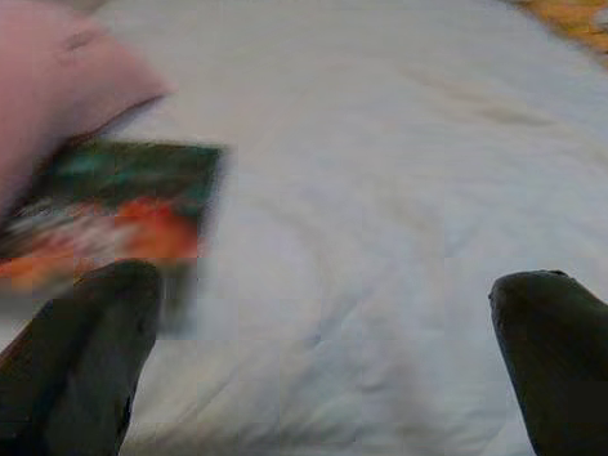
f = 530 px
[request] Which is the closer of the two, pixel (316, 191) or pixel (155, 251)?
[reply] Pixel (155, 251).
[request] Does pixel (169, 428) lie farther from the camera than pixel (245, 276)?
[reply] No.
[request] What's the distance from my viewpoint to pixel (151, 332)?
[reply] Approx. 0.097 meters.
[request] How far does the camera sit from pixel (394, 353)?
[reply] Approx. 0.323 meters.
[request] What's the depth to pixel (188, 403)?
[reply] Approx. 0.307 meters.
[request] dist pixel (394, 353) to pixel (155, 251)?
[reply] Approx. 0.173 meters.
